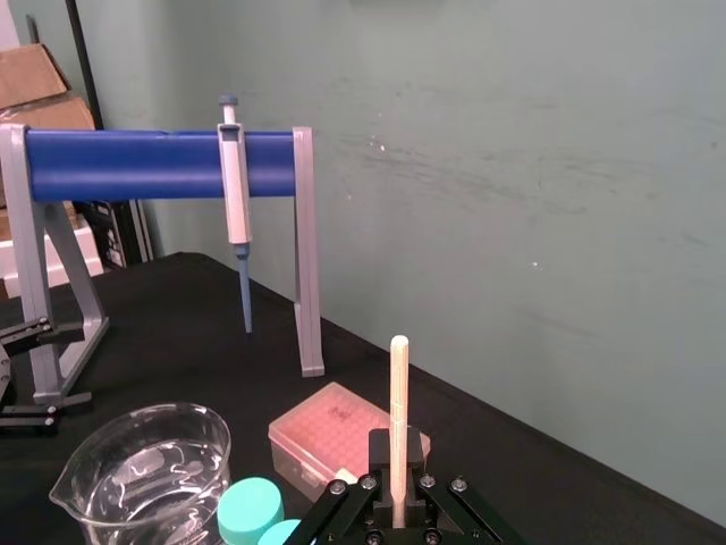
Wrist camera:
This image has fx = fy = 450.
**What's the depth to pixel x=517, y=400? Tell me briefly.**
The camera sees pixel x=517, y=400 at a depth of 80.2 centimetres.

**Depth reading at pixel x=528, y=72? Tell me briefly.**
Pixel x=528, y=72 sits 61.9 centimetres from the camera.

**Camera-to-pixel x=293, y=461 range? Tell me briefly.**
Pixel x=293, y=461 has a depth from the camera of 36.9 centimetres.

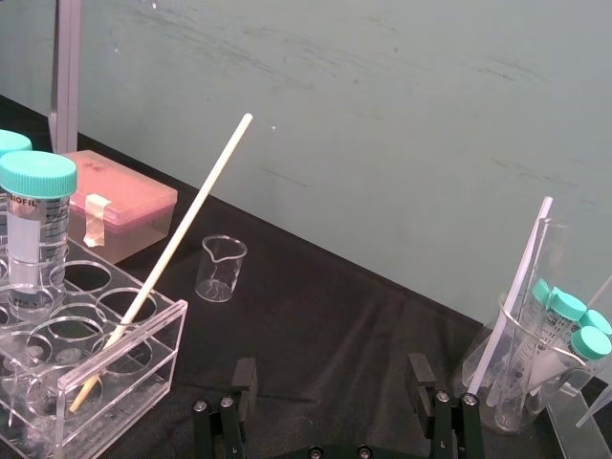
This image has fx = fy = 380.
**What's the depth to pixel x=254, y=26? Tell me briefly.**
The camera sees pixel x=254, y=26 at a depth of 70.4 centimetres.

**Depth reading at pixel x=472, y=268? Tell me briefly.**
Pixel x=472, y=268 sits 71.2 centimetres from the camera.

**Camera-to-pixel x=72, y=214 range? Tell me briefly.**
Pixel x=72, y=214 has a depth from the camera of 32.4 centimetres.

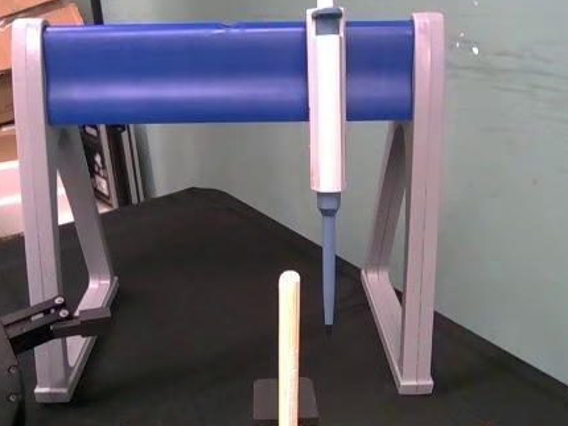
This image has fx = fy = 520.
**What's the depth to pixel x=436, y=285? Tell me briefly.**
The camera sees pixel x=436, y=285 at a depth of 86.0 centimetres.

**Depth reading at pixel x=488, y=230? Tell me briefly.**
Pixel x=488, y=230 sits 75.6 centimetres from the camera.

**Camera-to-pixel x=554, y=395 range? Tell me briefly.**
Pixel x=554, y=395 has a depth from the camera of 41.4 centimetres.

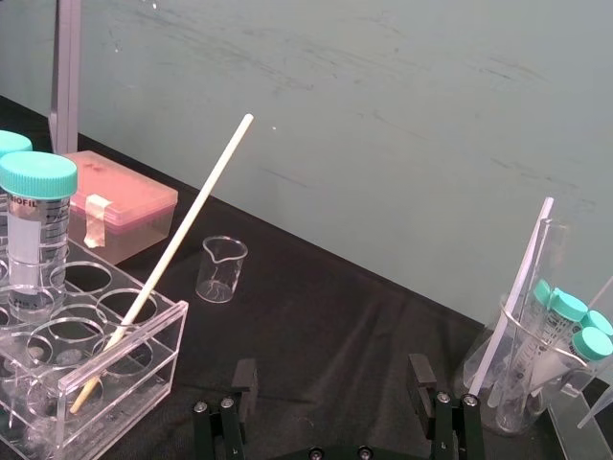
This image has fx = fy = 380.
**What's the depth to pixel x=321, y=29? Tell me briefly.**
The camera sees pixel x=321, y=29 at a depth of 67.0 centimetres.

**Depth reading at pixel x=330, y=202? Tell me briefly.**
Pixel x=330, y=202 sits 76.9 centimetres from the camera.

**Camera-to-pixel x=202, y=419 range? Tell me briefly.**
Pixel x=202, y=419 has a depth from the camera of 14.3 centimetres.

